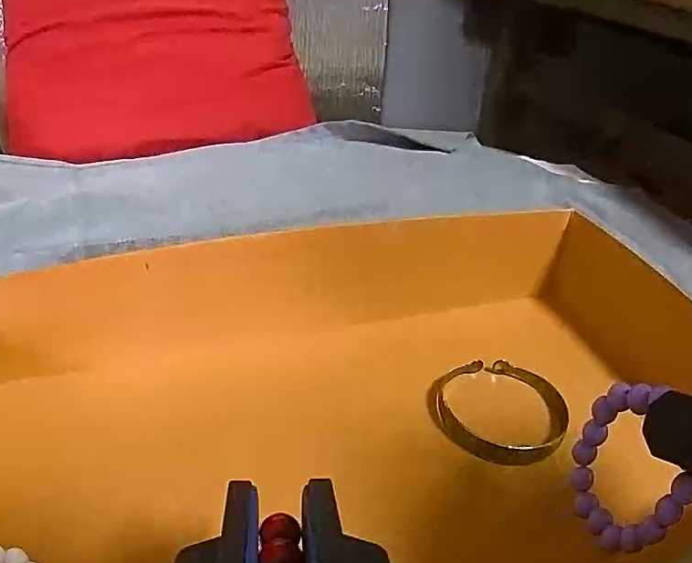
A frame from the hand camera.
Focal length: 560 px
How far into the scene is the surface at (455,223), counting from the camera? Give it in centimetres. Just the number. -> 28.9
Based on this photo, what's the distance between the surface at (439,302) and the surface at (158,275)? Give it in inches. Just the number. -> 6.1
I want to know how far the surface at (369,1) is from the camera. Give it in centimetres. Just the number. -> 84.7
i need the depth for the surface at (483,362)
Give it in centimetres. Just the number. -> 26.8
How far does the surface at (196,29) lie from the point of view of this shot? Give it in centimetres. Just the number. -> 66.2
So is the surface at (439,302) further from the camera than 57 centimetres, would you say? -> No
